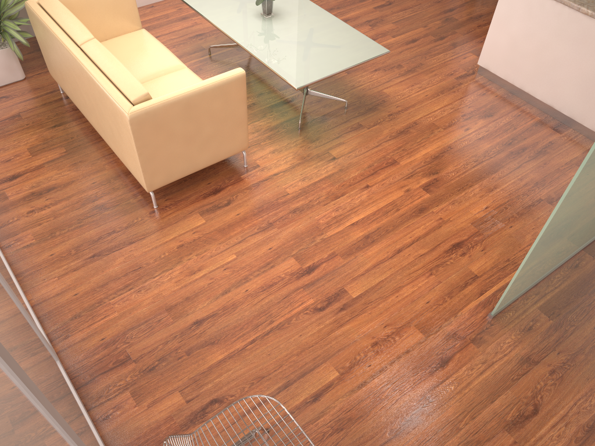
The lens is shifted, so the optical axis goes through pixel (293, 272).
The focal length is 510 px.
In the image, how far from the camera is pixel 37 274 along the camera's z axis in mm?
3311

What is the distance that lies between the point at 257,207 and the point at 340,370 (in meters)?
1.42

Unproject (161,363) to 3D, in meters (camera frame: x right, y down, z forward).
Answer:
(-0.76, 0.52, 2.95)

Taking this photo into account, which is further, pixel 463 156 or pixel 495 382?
pixel 463 156

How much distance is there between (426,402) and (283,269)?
4.00 ft

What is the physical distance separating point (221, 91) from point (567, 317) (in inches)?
105

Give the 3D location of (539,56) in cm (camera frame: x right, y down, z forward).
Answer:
(209, -184, 437)

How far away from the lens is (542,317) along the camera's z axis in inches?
127

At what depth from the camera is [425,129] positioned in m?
4.39

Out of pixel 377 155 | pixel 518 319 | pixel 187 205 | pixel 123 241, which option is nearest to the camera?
pixel 518 319

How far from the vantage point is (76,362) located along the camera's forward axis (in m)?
2.93

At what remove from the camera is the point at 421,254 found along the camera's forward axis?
3.52 metres

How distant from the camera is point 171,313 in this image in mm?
3157

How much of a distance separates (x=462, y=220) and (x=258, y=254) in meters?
1.51

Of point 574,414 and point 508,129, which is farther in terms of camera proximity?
point 508,129

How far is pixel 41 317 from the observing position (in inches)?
123

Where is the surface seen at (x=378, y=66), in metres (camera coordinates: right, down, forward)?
(0.82, -2.00, 4.98)

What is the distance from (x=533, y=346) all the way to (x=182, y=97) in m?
2.65

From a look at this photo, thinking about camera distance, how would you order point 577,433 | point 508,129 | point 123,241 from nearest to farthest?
point 577,433 → point 123,241 → point 508,129

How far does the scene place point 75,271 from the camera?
3337 millimetres

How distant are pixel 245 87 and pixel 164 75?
955 millimetres

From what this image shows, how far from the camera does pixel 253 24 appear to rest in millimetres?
4272

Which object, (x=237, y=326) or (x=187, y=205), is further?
(x=187, y=205)
